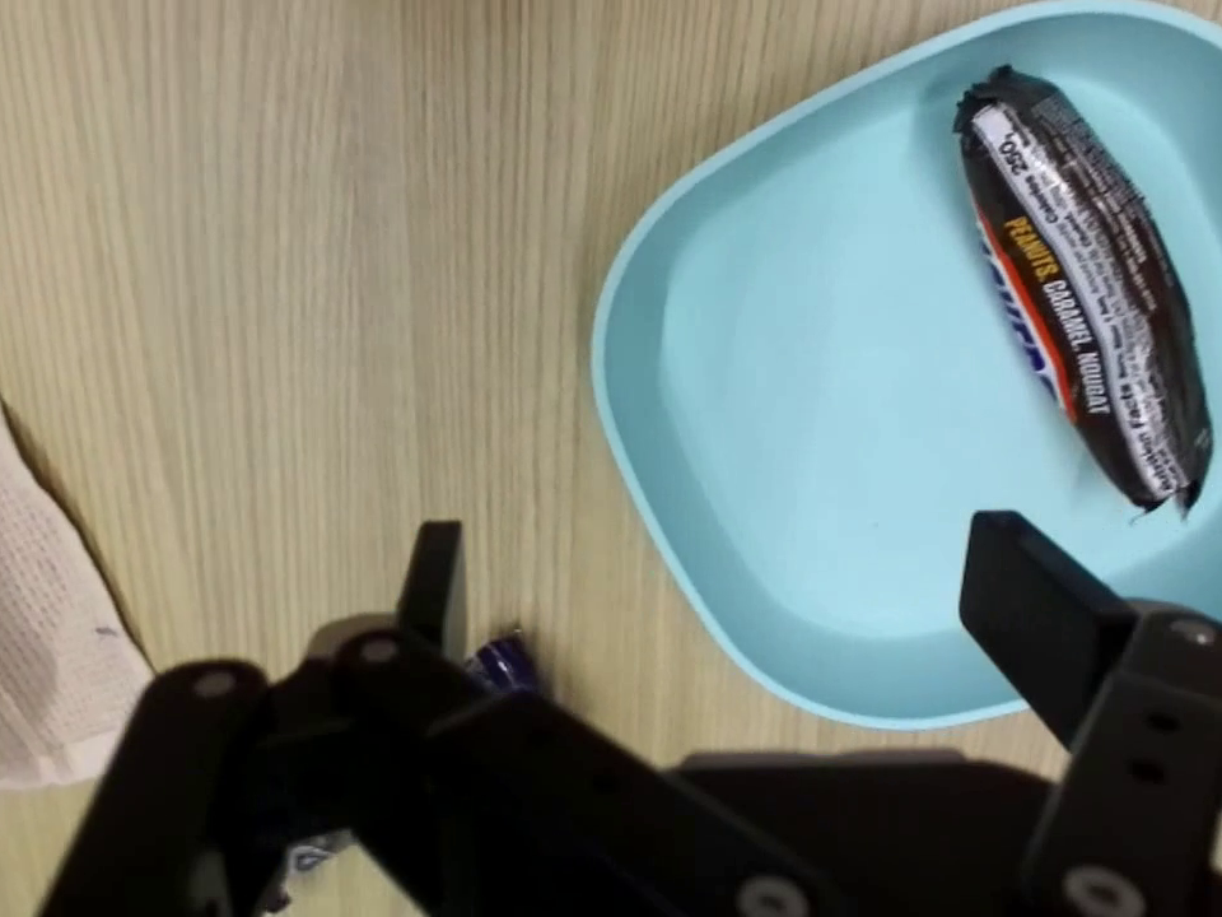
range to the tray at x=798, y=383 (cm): 29
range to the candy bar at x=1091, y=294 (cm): 24
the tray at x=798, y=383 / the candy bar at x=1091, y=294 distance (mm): 80
